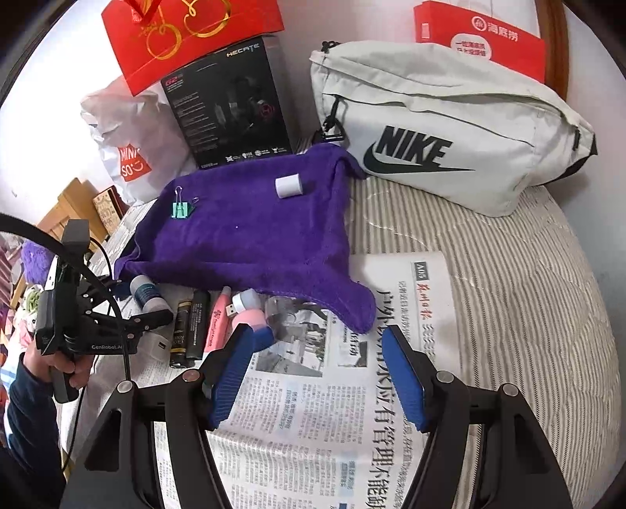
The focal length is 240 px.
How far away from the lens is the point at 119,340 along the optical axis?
16.1 centimetres

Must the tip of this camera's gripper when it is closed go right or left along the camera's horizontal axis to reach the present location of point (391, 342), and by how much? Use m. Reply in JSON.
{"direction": "right", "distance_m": 0.032}

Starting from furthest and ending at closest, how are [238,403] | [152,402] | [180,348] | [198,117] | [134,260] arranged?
[198,117] > [134,260] > [180,348] > [238,403] > [152,402]

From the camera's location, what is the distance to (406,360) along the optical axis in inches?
3.36

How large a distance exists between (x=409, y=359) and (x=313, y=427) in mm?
117

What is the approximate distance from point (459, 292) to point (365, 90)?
0.261 metres

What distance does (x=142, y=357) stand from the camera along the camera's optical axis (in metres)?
0.215

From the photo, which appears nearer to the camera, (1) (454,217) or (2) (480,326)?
(2) (480,326)

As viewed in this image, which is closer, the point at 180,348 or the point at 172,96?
the point at 180,348

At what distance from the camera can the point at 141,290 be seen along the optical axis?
0.752 ft

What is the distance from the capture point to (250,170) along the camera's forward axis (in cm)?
35.1

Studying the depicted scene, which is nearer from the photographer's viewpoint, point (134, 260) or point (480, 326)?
point (480, 326)

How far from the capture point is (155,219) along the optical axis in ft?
1.126

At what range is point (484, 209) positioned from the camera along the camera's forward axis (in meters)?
0.244

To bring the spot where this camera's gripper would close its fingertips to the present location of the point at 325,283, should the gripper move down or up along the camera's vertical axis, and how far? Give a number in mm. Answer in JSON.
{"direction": "up", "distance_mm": 22}

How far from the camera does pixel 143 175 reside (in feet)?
1.192

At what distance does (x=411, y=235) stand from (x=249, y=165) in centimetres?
26.5

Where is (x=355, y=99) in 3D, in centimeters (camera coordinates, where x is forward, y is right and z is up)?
(24.7, 4.7, 20.9)

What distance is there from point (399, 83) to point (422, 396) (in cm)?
32.1

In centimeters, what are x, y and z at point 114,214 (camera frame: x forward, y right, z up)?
(63.1, -74.6, 19.0)

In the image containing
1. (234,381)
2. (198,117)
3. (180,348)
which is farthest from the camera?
(198,117)

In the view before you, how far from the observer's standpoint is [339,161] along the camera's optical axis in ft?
0.970

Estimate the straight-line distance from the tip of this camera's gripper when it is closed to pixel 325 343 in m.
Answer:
0.077

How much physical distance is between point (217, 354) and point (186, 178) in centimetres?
40.6

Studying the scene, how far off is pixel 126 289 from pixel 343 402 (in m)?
0.294

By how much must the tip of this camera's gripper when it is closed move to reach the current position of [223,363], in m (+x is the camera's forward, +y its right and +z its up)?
(-0.047, -0.037, 0.000)

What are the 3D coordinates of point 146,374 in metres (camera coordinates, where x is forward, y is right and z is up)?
(0.200, -0.192, -0.122)
